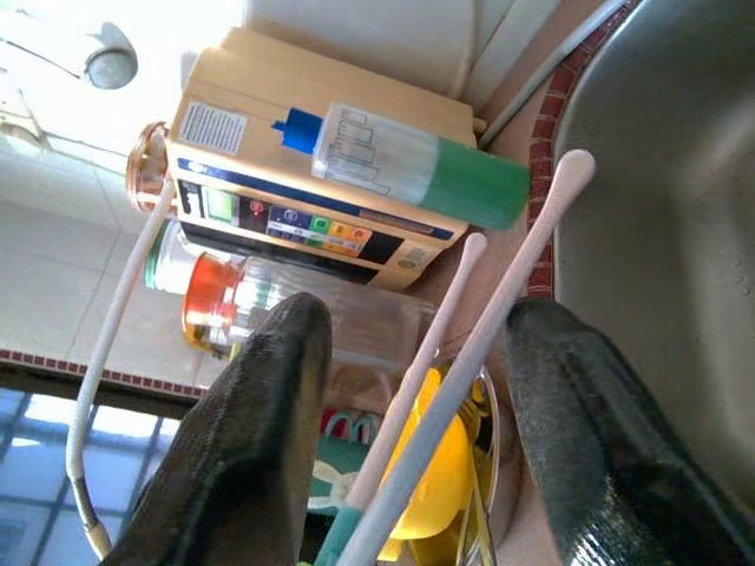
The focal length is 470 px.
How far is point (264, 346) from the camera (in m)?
0.073
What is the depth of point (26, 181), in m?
0.860
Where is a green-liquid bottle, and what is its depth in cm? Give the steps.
Location: (413, 158)
Opposite edges: (288, 126), (525, 202)
Size in the image = √((525 − 288)² + (202 − 126)²) = 249 px
Real size ≈ 19.3 cm
Depth = focal length × real size / size in the image = 470 × 19.3 / 249 = 36.4 cm
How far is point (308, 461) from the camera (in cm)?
7.2
